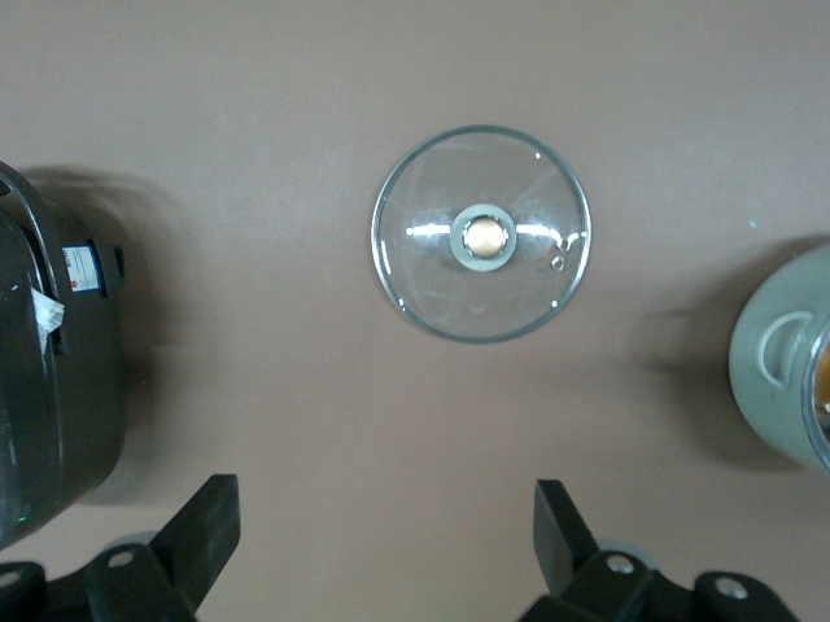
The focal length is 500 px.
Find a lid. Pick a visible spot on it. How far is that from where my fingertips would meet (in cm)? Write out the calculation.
Where the fingertips would meet: at (387, 506), depth ≈ 16.4 cm
Lid: at (483, 220), depth ≈ 51.9 cm
Forward = object depth − fingertip depth = 51.9 − 16.4 = 35.5 cm
Right of the fingertips ≈ 7.6 cm
Down from the fingertips ≈ -16.1 cm
Total distance = √(forward² + right² + down²) = √(35.5² + 7.6² + (-16.1)²) = 39.7 cm
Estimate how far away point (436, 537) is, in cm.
62.2
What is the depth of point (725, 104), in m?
0.528
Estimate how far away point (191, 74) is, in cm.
55.3
